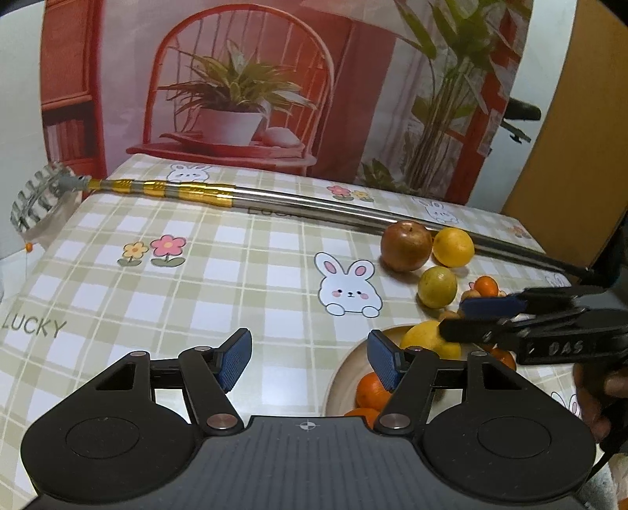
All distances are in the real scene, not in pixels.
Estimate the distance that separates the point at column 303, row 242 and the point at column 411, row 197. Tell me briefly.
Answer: Estimated: 304 mm.
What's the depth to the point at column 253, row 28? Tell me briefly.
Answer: About 445 mm.
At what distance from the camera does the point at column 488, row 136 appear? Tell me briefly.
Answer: Roughly 673 mm.
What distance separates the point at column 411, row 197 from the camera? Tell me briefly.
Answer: 553 mm from the camera.
